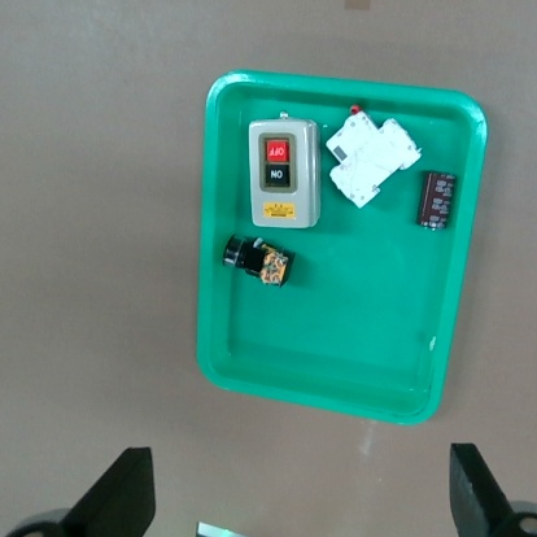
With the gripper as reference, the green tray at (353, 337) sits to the right.
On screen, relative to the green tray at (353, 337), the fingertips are lower.
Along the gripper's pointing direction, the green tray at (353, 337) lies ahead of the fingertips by 37.3 centimetres.
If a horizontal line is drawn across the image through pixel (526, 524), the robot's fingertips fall above it.
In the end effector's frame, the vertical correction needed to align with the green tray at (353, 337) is 4.9 centimetres down.
